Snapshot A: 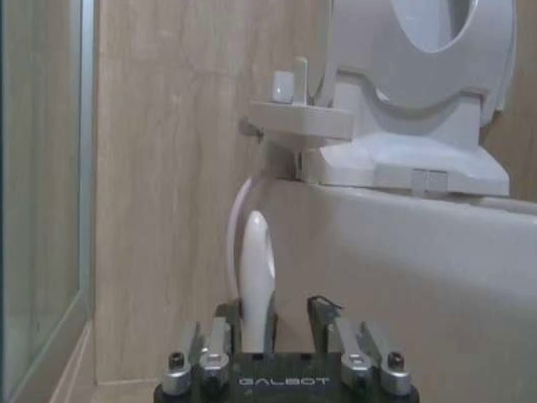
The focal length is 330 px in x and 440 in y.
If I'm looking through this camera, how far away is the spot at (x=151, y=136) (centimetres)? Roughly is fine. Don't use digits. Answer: Eighty-one centimetres
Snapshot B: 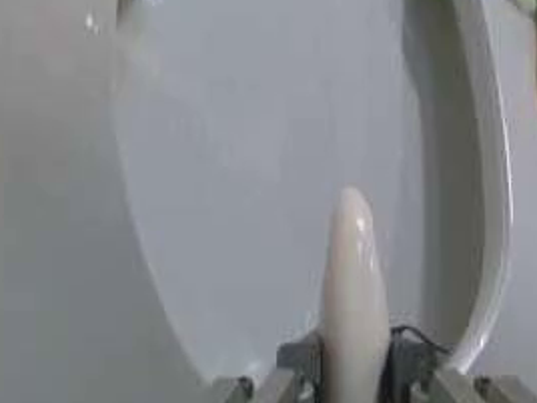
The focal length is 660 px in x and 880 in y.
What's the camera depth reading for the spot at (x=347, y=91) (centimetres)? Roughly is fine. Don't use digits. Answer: Thirty-seven centimetres
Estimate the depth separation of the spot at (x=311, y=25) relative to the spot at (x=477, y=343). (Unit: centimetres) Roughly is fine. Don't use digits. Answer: Eight centimetres
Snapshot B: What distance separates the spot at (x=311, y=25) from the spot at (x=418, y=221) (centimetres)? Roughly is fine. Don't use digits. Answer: Ten centimetres
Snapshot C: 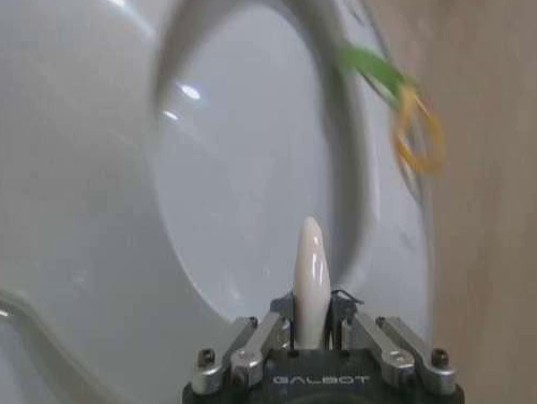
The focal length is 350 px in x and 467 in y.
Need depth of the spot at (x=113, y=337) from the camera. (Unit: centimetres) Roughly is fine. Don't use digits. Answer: Twenty-one centimetres
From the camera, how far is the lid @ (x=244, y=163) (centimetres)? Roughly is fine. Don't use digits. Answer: Thirty-four centimetres
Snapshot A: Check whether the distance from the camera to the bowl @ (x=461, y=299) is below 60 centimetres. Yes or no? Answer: Yes
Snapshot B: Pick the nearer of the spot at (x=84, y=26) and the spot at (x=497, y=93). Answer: The spot at (x=84, y=26)
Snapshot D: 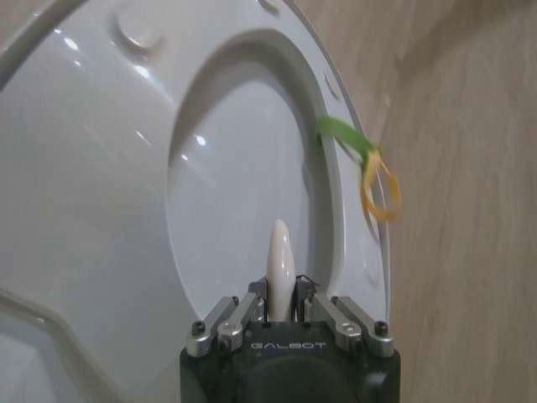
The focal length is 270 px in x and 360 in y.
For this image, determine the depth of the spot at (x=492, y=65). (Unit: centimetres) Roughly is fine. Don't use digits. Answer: Seventy-two centimetres
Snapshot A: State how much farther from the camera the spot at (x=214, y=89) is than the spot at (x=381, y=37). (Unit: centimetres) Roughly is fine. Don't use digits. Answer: Twenty-eight centimetres
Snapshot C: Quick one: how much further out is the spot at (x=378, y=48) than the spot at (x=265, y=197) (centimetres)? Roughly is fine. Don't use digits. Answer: Eight centimetres
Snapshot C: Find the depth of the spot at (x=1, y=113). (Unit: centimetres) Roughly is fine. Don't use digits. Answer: Eighteen centimetres
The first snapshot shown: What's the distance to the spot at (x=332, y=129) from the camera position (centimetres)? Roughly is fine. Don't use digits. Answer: Thirty-seven centimetres
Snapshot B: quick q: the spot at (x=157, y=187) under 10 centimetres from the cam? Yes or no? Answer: No
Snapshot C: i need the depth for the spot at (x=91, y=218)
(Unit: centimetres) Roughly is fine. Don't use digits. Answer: Twenty centimetres
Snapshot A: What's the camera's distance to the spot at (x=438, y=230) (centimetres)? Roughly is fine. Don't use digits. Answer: Thirty-three centimetres
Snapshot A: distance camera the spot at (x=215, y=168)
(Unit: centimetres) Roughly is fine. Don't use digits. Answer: Eighty-six centimetres
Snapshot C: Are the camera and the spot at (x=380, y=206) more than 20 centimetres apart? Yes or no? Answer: Yes
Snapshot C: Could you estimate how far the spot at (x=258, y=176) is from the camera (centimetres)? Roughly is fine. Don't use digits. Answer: Thirty-four centimetres
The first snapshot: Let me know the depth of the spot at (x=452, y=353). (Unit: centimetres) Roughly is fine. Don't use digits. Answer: Thirty-two centimetres
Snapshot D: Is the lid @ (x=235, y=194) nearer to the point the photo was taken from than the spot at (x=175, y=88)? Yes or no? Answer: No
